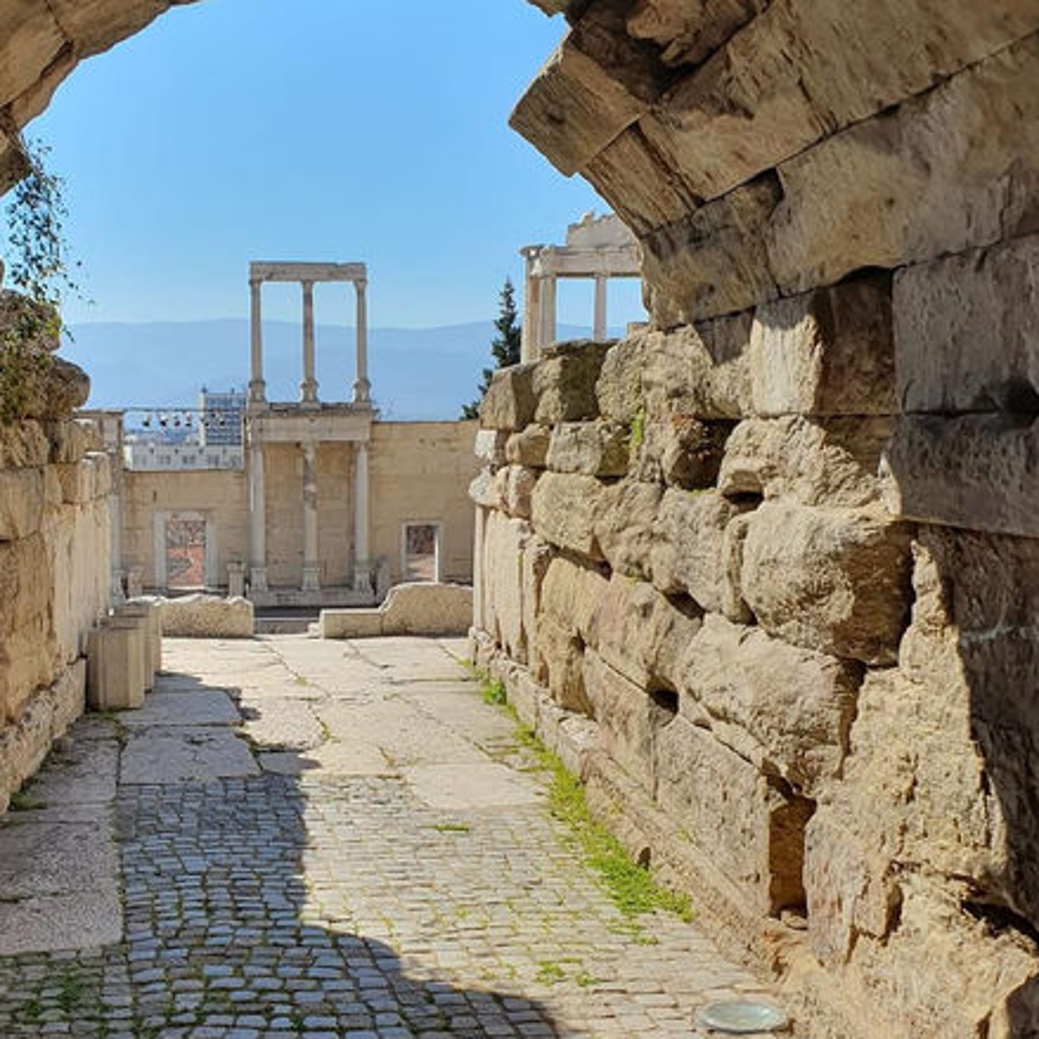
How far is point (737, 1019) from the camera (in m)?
4.789
